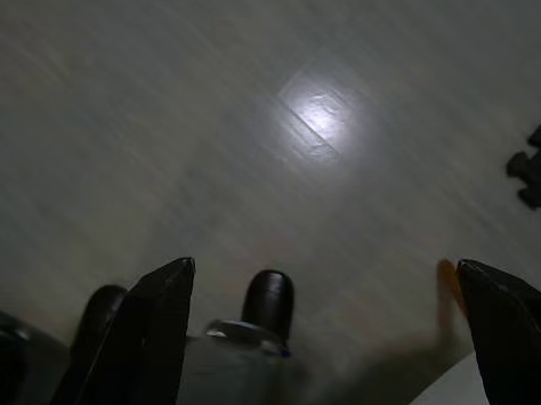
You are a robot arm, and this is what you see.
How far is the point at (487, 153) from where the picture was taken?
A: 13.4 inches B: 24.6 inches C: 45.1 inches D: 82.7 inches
B: 24.6 inches
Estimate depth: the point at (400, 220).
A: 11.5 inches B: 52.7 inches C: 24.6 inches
C: 24.6 inches
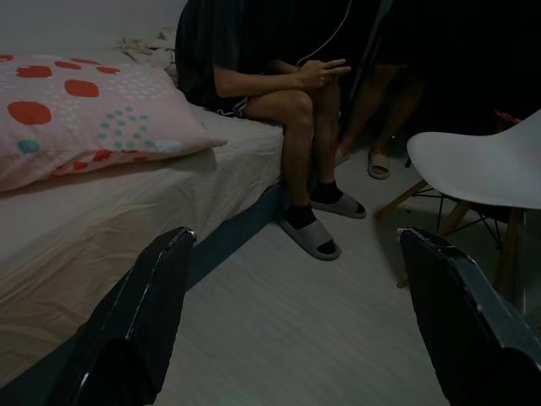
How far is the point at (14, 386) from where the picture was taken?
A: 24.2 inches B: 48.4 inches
A: 24.2 inches
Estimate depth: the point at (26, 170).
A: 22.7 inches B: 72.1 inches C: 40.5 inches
A: 22.7 inches
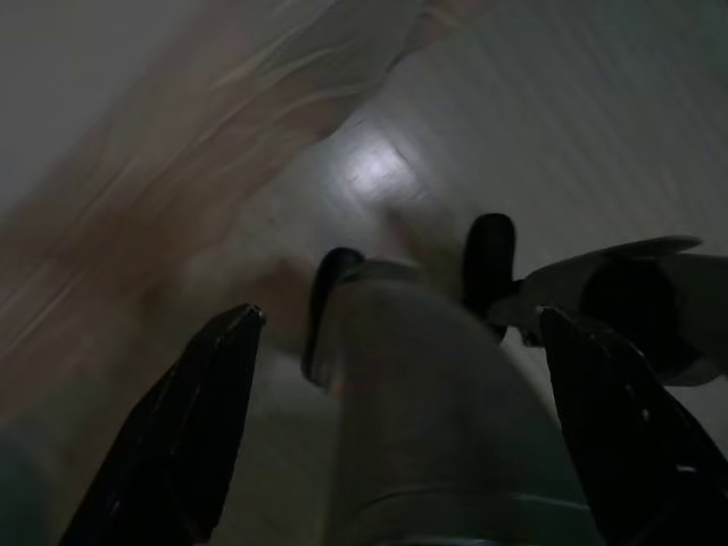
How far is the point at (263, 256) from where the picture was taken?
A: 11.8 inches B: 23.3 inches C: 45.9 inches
B: 23.3 inches
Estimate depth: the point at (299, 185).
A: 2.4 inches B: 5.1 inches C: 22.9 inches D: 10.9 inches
C: 22.9 inches
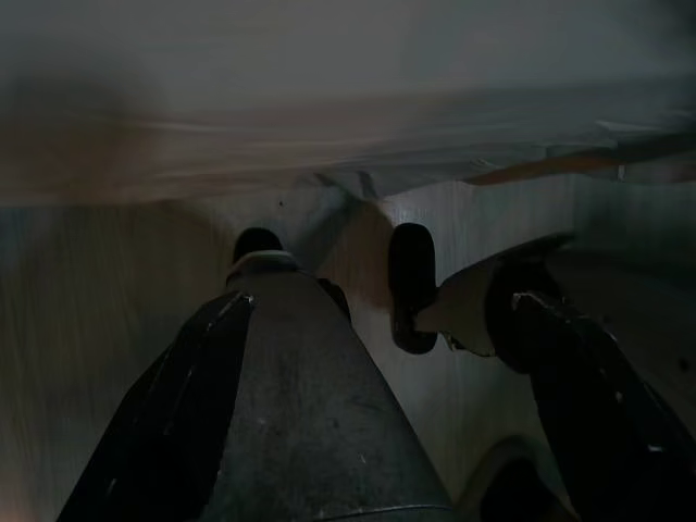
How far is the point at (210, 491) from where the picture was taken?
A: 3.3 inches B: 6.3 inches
A: 3.3 inches
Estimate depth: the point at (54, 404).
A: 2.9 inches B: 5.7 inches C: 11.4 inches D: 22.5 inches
D: 22.5 inches
